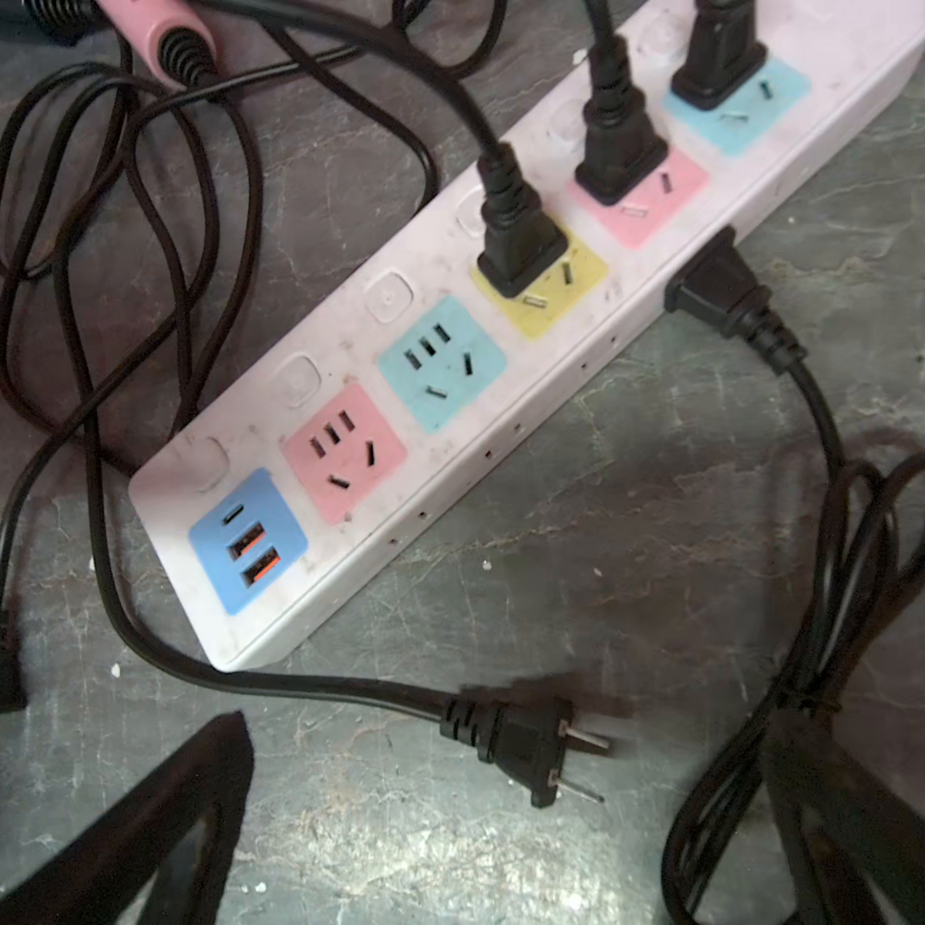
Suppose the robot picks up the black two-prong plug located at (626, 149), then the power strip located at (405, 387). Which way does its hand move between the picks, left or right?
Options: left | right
left
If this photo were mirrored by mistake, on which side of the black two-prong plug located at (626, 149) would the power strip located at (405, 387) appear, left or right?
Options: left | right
right
